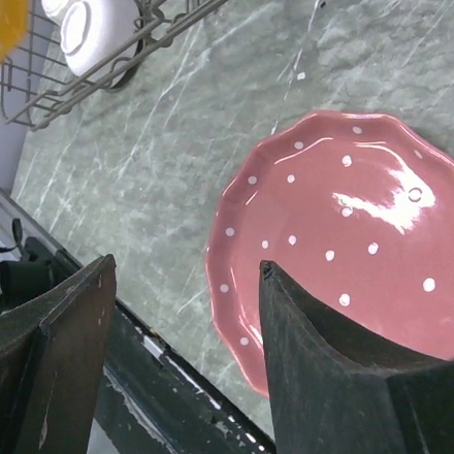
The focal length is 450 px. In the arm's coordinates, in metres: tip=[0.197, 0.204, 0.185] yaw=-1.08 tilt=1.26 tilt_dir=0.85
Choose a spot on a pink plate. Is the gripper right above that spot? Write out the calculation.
Pink plate: at (344, 203)
Going straight down, the gripper lands at: (401, 287)
Gap right in the picture ≈ -0.031 m
Gap up in the picture ≈ 0.054 m
Picture right, in the arm's axes = (cos(yaw), sin(yaw)) = (cos(-1.08), sin(-1.08)) = (0.471, -0.882)
Picture up, in the arm's axes = (-sin(yaw), cos(yaw)) = (0.882, 0.471)
Move = gap right × picture right + gap up × picture up = -0.031 × (0.471, -0.882) + 0.054 × (0.882, 0.471) = (0.033, 0.053) m
New position = tip + move = (0.197, 0.204) + (0.033, 0.053) = (0.230, 0.257) m
Distance to move = √(0.033² + 0.053²) = 0.062 m
Lined up (within 0.02 m)? 0.062 ≥ 0.02, so no
